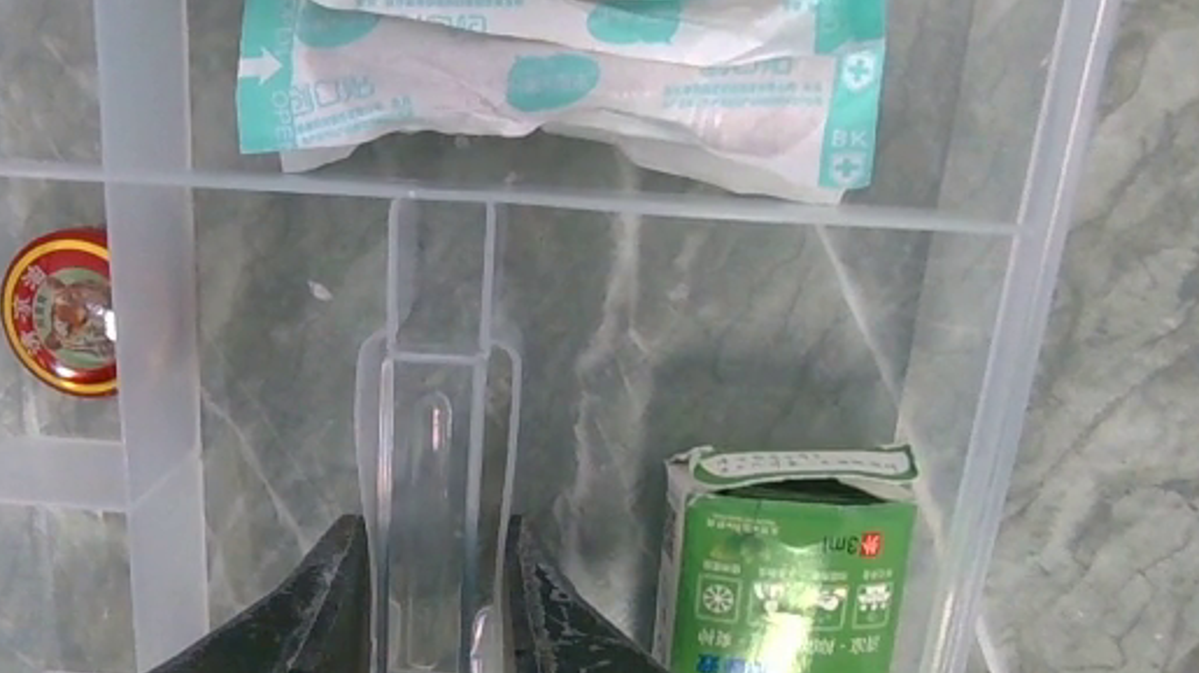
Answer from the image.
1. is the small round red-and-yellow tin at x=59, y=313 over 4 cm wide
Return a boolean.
false
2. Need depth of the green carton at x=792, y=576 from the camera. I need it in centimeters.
12.9 cm
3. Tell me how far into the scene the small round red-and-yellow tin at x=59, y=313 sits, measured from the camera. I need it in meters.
0.141 m
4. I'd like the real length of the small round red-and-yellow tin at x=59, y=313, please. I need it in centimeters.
2.5 cm
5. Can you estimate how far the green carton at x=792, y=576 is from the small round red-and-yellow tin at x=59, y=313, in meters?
0.117 m
